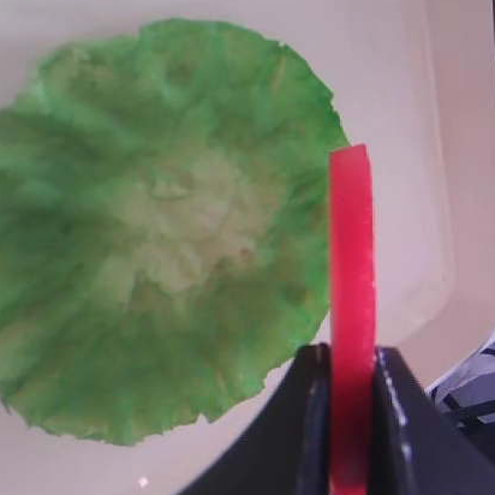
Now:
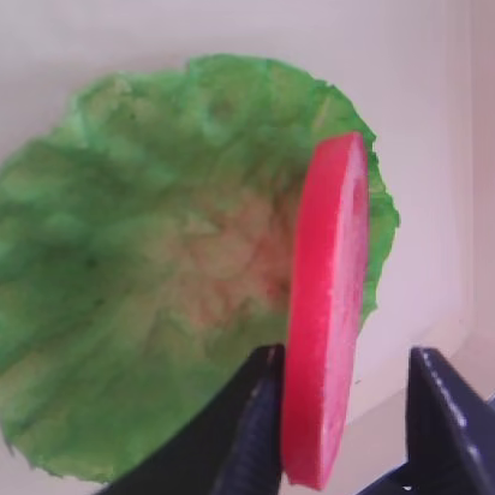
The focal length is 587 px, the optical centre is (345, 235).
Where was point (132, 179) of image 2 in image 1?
[99, 144]
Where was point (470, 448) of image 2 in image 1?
on the gripper
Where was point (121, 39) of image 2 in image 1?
[80, 14]
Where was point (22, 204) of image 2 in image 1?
out of view
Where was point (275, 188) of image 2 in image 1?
[240, 149]
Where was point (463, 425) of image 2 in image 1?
on the gripper
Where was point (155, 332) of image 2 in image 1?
[136, 293]
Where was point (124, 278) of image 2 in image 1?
[100, 241]
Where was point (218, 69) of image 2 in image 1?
[171, 34]
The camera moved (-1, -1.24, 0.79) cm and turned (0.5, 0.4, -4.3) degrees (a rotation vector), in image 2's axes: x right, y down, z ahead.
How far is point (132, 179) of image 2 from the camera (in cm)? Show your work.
In image 1: (99, 144)
Lens distortion: small
Without the rotation = (99, 144) rotated by (-0.5, -0.4, 4.3) degrees = (102, 131)
Shift in y = 131 - 179 = -48 px
Pixels from centre = 131 - 235 = -104 px
Depth = (focal length * move down - pixels from centre * move ahead) / shift = (587 * (-1.24) - (-104) * 0.79) / (-48) = (-727.88 - (-82.16)) / (-48) = -645.72 / (-48) = 13.5 cm
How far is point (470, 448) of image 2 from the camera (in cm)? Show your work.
In image 1: it moves with the camera, so can't triangulate
Depth: about 8.0 cm
